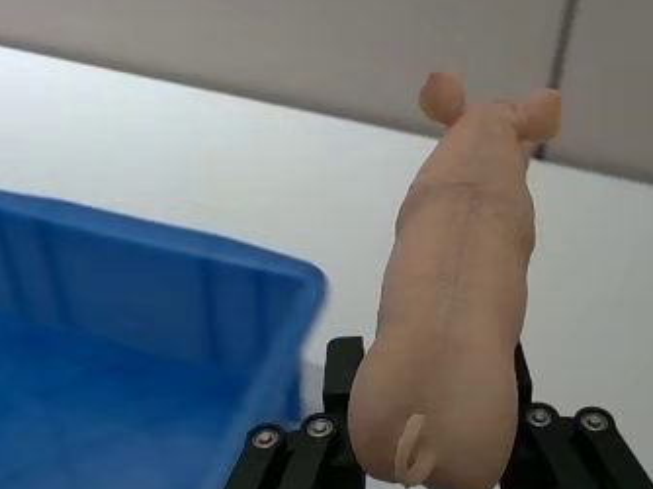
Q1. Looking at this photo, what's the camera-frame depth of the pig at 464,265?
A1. 14.8 centimeters

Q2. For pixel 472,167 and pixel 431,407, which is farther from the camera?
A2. Pixel 472,167

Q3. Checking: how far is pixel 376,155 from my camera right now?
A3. 49.8 centimeters

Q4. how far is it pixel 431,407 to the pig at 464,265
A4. 2.8 centimeters

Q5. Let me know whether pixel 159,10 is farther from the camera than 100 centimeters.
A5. No

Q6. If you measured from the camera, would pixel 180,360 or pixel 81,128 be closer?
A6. Pixel 180,360

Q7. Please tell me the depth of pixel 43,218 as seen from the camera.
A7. 33.3 centimeters

